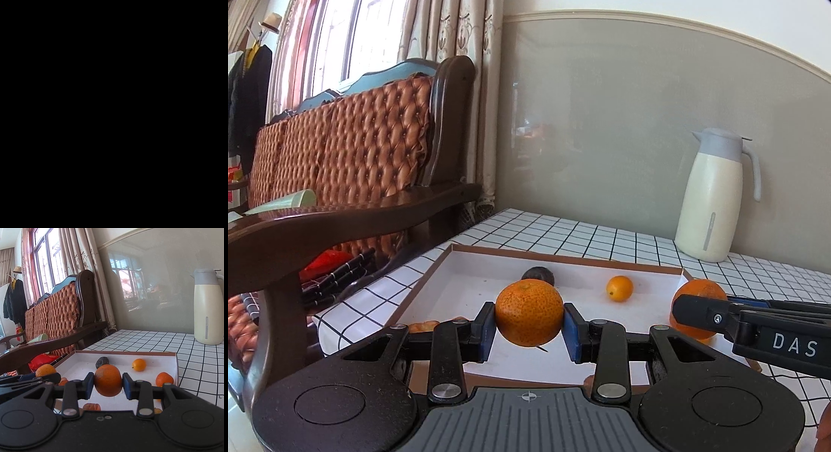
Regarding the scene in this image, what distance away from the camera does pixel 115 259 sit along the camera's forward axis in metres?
0.65

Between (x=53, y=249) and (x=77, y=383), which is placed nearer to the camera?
(x=77, y=383)

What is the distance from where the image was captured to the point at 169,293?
0.54m

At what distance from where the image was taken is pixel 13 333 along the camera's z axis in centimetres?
218.6

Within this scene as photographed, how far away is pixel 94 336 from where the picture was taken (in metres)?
0.73

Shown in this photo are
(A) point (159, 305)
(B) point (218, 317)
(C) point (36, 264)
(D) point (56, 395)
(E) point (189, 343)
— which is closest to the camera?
(D) point (56, 395)

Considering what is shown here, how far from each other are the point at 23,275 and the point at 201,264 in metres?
2.27

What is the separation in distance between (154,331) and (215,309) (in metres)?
0.36

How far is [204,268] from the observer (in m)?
0.38

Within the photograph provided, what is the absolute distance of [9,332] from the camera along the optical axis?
218.8 centimetres

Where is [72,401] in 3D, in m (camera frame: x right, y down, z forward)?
(-0.022, 0.034, 0.064)

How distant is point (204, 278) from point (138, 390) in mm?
443

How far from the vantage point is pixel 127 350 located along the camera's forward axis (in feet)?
1.56

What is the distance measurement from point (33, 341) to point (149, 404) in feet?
4.17

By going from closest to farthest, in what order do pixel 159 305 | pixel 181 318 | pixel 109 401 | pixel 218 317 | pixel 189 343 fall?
pixel 109 401, pixel 218 317, pixel 189 343, pixel 181 318, pixel 159 305

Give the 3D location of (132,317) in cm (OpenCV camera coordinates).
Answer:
(11.9, -13.0, 72.1)

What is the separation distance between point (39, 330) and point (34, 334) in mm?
202

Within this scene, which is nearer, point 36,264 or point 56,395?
point 56,395

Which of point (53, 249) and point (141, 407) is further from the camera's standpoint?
point (53, 249)

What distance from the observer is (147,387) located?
0.277ft

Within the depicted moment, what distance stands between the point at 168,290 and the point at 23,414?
25.16 inches

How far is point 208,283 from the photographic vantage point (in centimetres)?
30.9

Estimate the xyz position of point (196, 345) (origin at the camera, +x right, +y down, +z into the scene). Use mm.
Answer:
(308, 16, 397)
